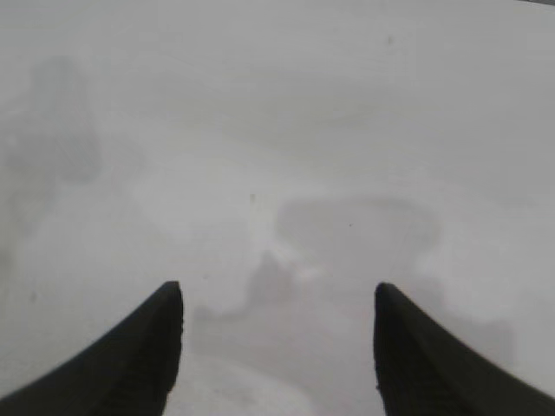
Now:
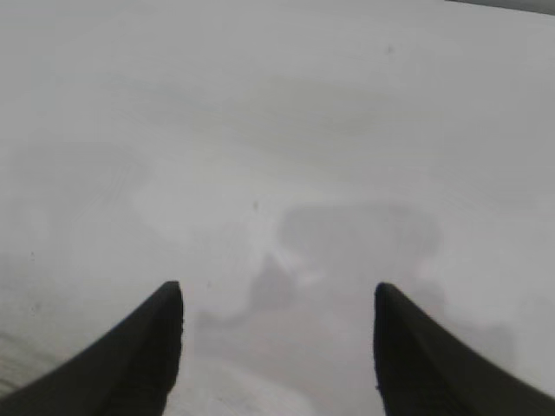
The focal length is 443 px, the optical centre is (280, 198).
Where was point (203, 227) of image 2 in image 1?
[201, 221]
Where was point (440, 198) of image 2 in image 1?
[439, 193]
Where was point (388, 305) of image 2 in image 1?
on the gripper
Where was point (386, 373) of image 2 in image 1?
on the gripper
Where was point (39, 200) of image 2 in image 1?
[35, 193]
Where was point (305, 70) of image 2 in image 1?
[305, 63]
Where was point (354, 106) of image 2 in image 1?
[354, 100]
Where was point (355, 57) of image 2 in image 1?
[356, 50]
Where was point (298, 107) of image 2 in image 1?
[297, 101]
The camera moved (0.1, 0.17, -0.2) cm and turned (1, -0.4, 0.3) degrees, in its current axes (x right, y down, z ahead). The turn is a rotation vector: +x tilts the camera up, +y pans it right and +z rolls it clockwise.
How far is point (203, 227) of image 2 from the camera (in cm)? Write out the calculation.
Same point in image 1: (201, 221)
Lens distortion: small
Corrected for the turn = (201, 221) rotated by (-1, 0.4, -0.3) degrees = (204, 229)
Shift in y = 229 - 227 = 2 px, too small to triangulate
Depth: about 29.4 cm
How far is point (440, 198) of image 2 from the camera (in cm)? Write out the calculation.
Same point in image 1: (439, 193)
Lens distortion: small
Corrected for the turn = (439, 193) rotated by (-1, 0.4, -0.3) degrees = (442, 200)
Shift in x = 442 - 440 = 2 px, too small to triangulate
Depth: about 27.2 cm
